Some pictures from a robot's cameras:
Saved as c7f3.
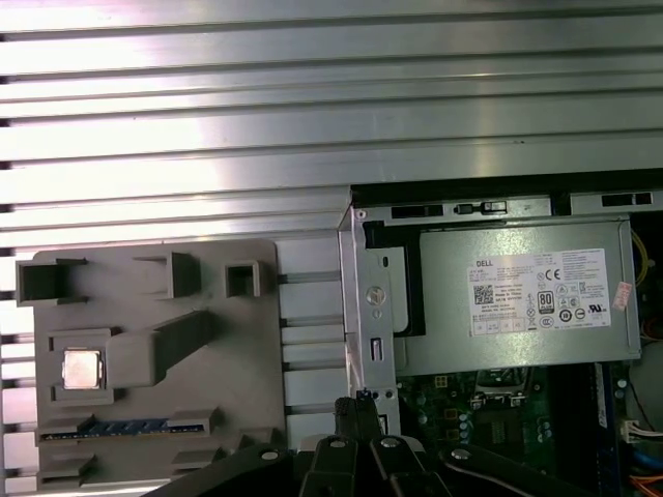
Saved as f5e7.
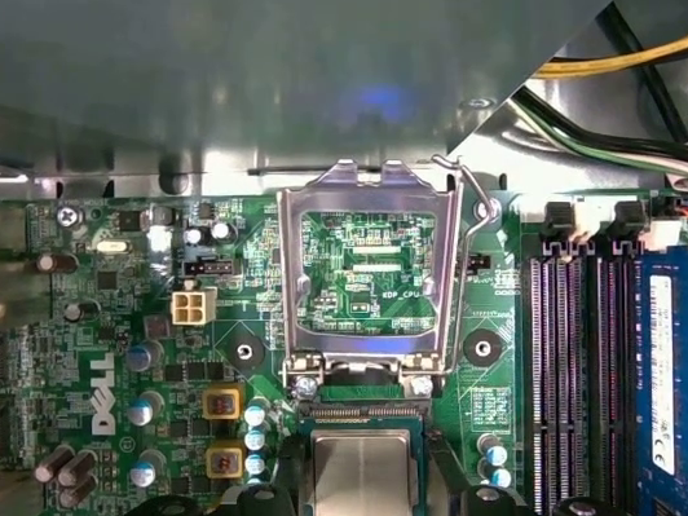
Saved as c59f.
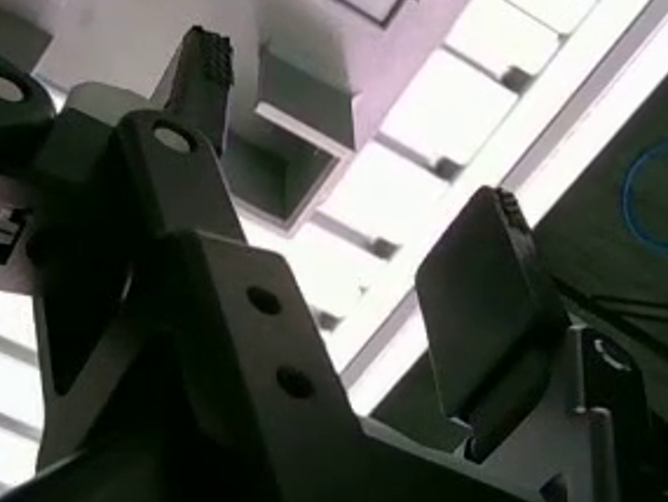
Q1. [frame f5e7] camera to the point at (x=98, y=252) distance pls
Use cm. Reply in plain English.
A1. It's 16.2 centimeters away.

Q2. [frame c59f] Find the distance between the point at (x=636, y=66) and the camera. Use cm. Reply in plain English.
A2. The camera is 31.2 centimeters from the point at (x=636, y=66).

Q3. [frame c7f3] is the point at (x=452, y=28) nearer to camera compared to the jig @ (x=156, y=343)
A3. no

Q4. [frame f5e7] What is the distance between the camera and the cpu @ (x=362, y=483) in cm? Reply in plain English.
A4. 15.3 centimeters.

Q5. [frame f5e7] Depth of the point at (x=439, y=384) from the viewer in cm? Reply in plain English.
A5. Somewhere near 16.0 centimeters.

